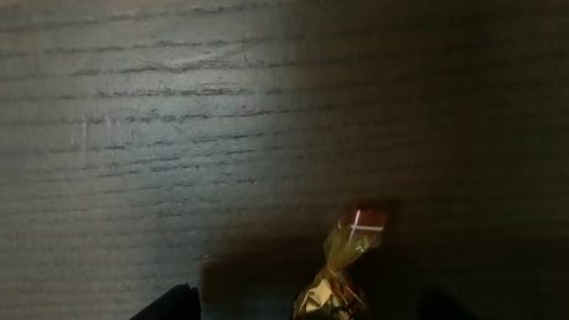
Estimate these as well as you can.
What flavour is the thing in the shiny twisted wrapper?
Can't tell from the photo.
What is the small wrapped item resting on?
A dark wood-grain surface.
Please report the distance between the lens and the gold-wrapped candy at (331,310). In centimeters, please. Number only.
9.0
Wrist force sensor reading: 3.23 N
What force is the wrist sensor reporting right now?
3.23 N
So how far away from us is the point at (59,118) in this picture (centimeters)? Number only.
10.0
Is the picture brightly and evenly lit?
No, it's dim, with a soft patch of light on the left and a much darker right side.
